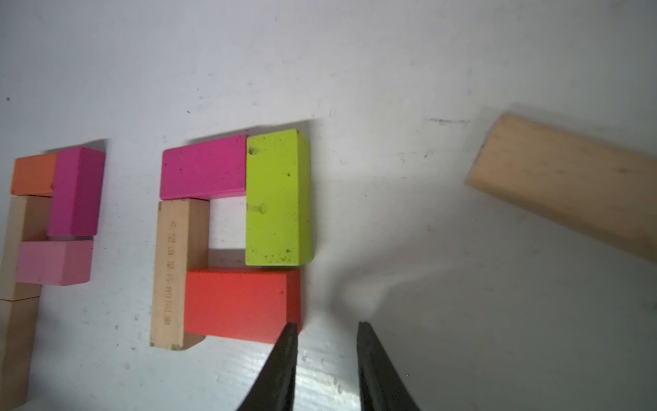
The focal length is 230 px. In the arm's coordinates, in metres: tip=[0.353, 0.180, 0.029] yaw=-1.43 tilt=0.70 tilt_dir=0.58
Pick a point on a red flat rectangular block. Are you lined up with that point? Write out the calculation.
Red flat rectangular block: pixel (241, 306)
Going straight down, the gripper lands at: (339, 322)
Gap right in the picture ~ -0.044 m
Gap up in the picture ~ 0.007 m
Picture right, in the arm's axes = (cos(yaw), sin(yaw)) = (cos(-1.43), sin(-1.43)) = (0.140, -0.990)
Picture up, in the arm's axes = (-sin(yaw), cos(yaw)) = (0.990, 0.140)
Move = gap right * picture right + gap up * picture up = -0.044 * (0.140, -0.990) + 0.007 * (0.990, 0.140) = (0.001, 0.045) m
New position = tip + move = (0.353, 0.180) + (0.001, 0.045) = (0.354, 0.225) m
Length of the move = sqrt(0.001**2 + 0.045**2) = 0.045 m
Lined up (within 0.02 m)? 0.045 >= 0.02, so no
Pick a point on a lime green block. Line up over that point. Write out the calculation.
Lime green block: pixel (277, 199)
Going straight down, the gripper lands at: (339, 322)
Gap right in the picture ~ -0.025 m
Gap up in the picture ~ 0.054 m
Picture right, in the arm's axes = (cos(yaw), sin(yaw)) = (cos(-1.43), sin(-1.43)) = (0.140, -0.990)
Picture up, in the arm's axes = (-sin(yaw), cos(yaw)) = (0.990, 0.140)
Move = gap right * picture right + gap up * picture up = -0.025 * (0.140, -0.990) + 0.054 * (0.990, 0.140) = (0.050, 0.032) m
New position = tip + move = (0.353, 0.180) + (0.050, 0.032) = (0.403, 0.212) m
Length of the move = sqrt(0.050**2 + 0.032**2) = 0.059 m
Already lined up (within 0.02 m)? 0.059 >= 0.02, so no
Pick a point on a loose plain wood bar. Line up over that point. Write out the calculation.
Loose plain wood bar: pixel (568, 184)
Going straight down, the gripper lands at: (339, 322)
Gap right in the picture ~ 0.084 m
Gap up in the picture ~ 0.054 m
Picture right, in the arm's axes = (cos(yaw), sin(yaw)) = (cos(-1.43), sin(-1.43)) = (0.140, -0.990)
Picture up, in the arm's axes = (-sin(yaw), cos(yaw)) = (0.990, 0.140)
Move = gap right * picture right + gap up * picture up = 0.084 * (0.140, -0.990) + 0.054 * (0.990, 0.140) = (0.065, -0.076) m
New position = tip + move = (0.353, 0.180) + (0.065, -0.076) = (0.418, 0.104) m
Length of the move = sqrt(0.065**2 + (-0.076)**2) = 0.100 m
Already lined up (within 0.02 m)? 0.100 >= 0.02, so no
